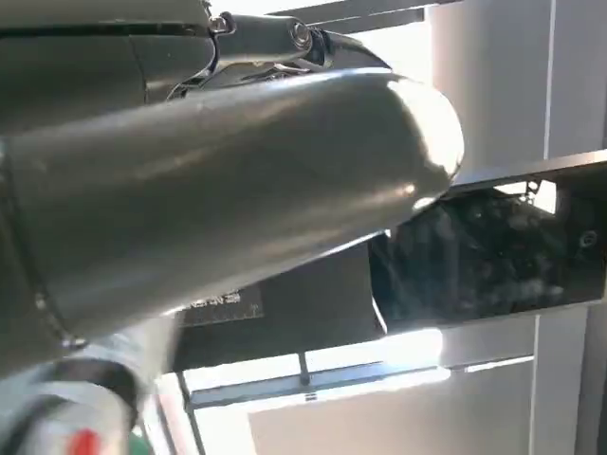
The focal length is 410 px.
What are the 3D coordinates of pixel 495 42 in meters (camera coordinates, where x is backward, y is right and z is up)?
(-1.729, 0.796, 0.774)

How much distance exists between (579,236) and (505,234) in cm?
6.8

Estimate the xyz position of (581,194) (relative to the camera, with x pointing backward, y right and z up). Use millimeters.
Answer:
(-367, 243, 29)

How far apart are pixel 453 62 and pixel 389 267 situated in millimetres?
1663

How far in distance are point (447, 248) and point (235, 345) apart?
208mm

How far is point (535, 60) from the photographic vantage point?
1751 mm

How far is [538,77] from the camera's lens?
1.77 metres

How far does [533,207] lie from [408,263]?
0.394 feet

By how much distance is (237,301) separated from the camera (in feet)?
1.15

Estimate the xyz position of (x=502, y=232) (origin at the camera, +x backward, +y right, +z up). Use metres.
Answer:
(-0.370, 0.176, -0.005)

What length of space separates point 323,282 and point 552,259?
0.21 m

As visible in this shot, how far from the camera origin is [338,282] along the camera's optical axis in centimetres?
36.0

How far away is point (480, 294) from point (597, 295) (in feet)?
0.37

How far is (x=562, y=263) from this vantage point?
38.2 cm

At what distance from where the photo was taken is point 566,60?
1.72m

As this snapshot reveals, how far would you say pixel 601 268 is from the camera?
1.266 feet

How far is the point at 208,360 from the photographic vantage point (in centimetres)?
36.3

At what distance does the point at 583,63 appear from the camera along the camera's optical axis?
1.72 metres
